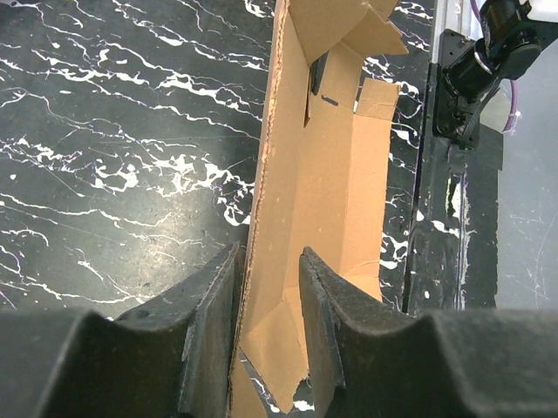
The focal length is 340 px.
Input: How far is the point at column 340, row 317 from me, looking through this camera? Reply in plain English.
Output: The point at column 340, row 317 has a depth from the camera of 73 mm.
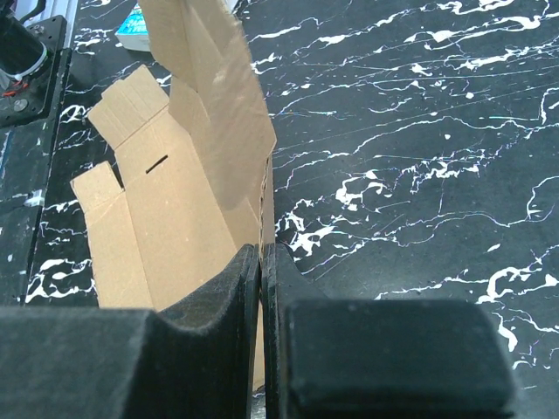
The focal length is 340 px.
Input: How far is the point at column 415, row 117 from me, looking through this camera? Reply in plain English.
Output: The point at column 415, row 117 has a depth from the camera of 309 mm.
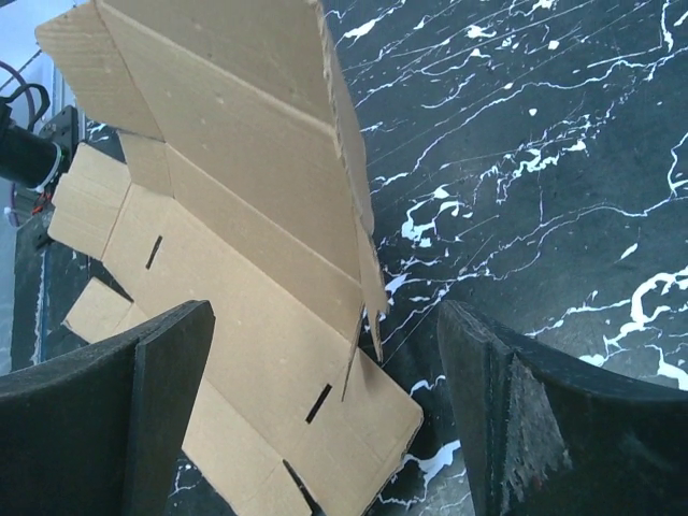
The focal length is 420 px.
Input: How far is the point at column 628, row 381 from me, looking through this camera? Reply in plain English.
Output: The point at column 628, row 381 has a depth from the camera of 76 mm.
